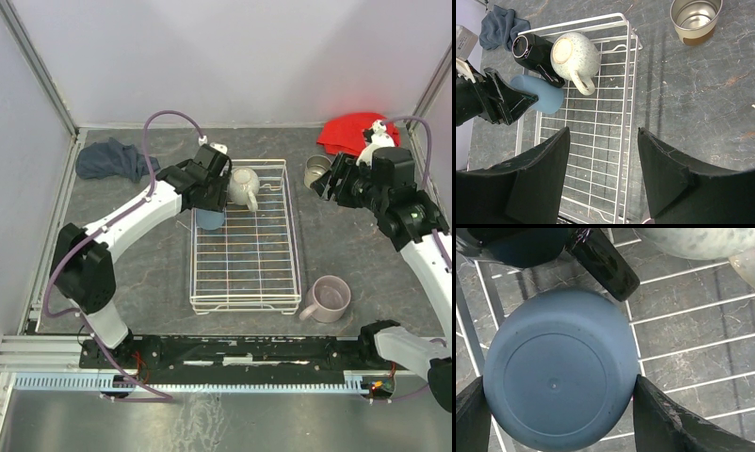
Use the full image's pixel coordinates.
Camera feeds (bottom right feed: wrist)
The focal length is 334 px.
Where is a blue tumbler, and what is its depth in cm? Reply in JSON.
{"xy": [558, 380], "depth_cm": 11.5}
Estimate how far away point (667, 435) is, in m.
0.10
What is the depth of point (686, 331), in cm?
26.8
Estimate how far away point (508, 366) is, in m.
0.12
